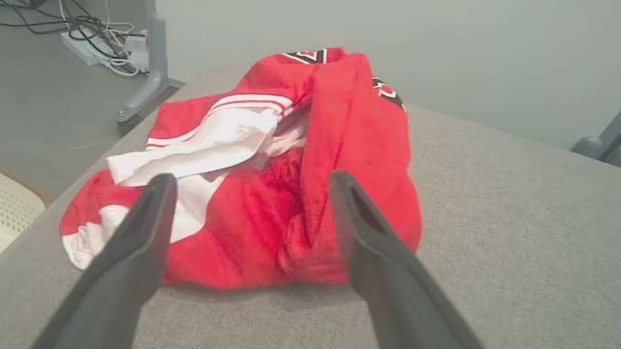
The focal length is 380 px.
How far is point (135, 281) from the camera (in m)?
0.076
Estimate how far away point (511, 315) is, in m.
0.256
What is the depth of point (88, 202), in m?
0.272
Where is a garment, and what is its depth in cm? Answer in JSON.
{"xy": [252, 143], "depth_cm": 26.0}
